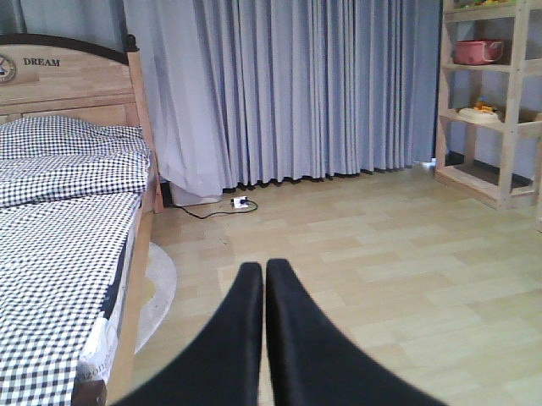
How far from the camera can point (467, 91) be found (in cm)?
302.4

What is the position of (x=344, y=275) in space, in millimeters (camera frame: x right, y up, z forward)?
(379, -419, 1961)

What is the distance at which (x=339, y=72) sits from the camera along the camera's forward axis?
9.998ft

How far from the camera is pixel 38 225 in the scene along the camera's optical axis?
4.842ft

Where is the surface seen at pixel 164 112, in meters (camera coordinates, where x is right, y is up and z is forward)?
(-0.642, 0.482, 2.758)

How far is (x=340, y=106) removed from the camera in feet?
10.233

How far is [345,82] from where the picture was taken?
306.5cm

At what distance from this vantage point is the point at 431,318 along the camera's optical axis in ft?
5.351

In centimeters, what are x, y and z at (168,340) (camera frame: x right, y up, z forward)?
(-35.6, -58.4, 159.2)

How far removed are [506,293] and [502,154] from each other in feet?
3.340

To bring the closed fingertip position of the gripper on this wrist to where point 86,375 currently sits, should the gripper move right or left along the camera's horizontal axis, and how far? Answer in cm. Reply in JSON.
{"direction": "left", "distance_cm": 34.1}

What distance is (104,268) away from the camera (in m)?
1.160

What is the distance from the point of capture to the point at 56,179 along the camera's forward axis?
173.3cm

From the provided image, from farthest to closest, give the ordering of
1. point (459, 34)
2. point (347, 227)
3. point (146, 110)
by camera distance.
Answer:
point (459, 34)
point (146, 110)
point (347, 227)

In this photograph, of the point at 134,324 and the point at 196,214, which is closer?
the point at 134,324

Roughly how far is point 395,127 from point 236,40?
136.7 cm

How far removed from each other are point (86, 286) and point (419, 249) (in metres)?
1.648

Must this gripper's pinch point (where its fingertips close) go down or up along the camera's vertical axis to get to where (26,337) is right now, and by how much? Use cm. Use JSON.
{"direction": "down", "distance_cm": 29.0}

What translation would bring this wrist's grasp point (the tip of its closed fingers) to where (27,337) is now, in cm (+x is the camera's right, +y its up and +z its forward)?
(-49.3, -29.0, 76.8)

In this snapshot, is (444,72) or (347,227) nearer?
(347,227)

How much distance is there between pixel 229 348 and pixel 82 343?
0.916 meters

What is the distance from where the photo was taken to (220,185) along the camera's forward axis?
2923mm

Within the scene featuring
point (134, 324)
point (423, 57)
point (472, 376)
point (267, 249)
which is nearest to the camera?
point (134, 324)

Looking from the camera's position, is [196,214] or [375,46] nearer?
[196,214]

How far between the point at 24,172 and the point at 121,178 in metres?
0.432

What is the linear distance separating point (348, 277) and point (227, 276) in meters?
0.568

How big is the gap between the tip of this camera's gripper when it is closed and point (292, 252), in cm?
210.4
